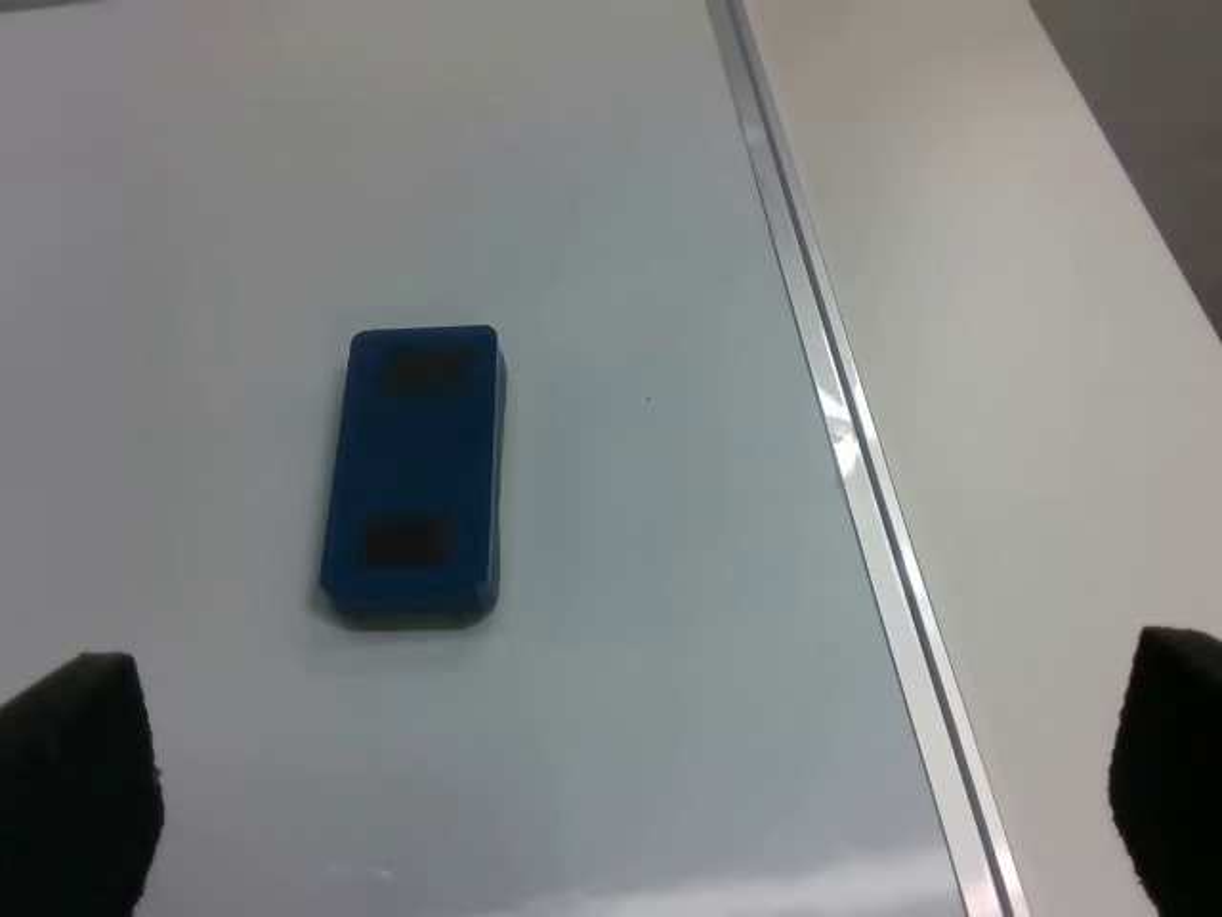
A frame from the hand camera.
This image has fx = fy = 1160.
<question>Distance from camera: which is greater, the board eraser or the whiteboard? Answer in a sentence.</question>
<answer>For the board eraser versus the whiteboard, the deeper object is the whiteboard.</answer>
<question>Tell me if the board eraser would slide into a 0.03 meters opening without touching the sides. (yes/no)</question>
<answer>No.</answer>
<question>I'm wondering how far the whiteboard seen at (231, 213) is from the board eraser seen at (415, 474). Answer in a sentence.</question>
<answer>A straight line from the board eraser to the whiteboard would be 0.186 meters long.</answer>
